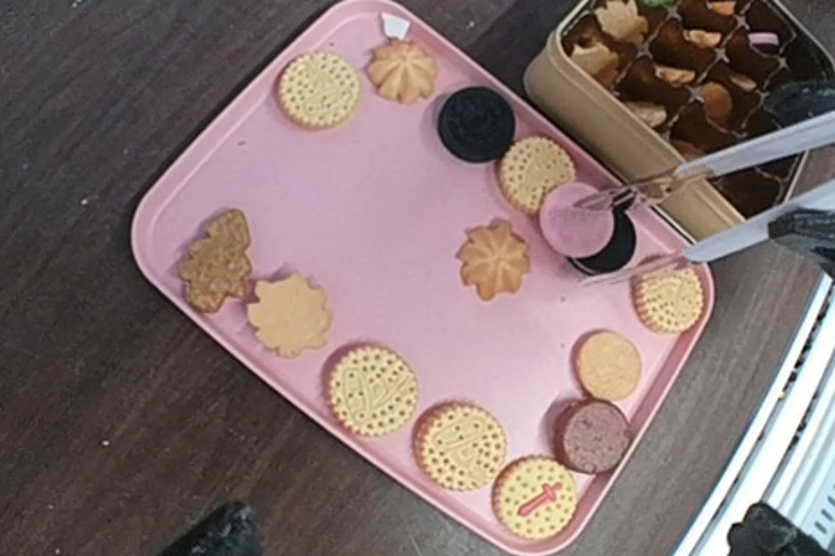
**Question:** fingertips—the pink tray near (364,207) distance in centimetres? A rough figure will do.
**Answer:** That's about 26 cm.

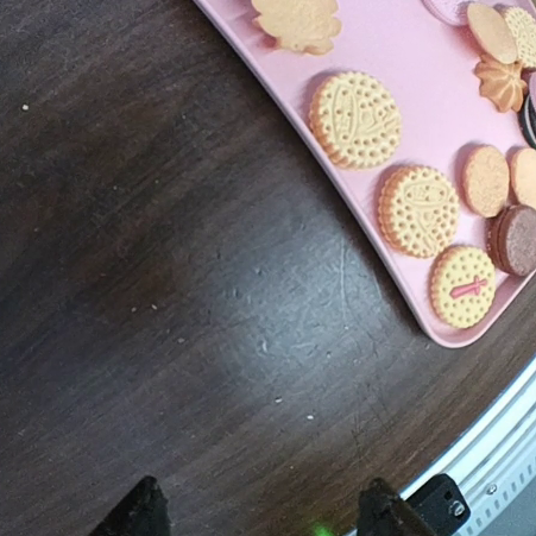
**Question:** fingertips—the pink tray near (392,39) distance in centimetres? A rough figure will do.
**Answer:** That's about 22 cm.

